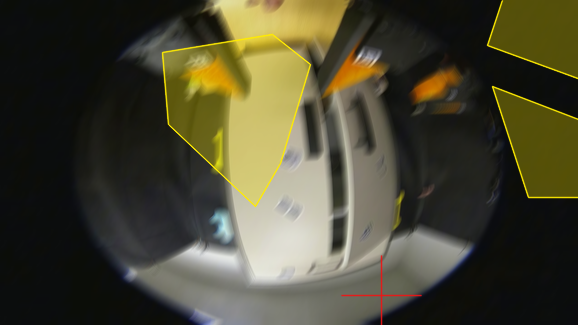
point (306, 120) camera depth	344 mm
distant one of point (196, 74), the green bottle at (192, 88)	the green bottle at (192, 88)
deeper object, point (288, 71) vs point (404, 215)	point (404, 215)
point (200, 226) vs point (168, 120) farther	point (200, 226)
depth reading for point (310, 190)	345 mm
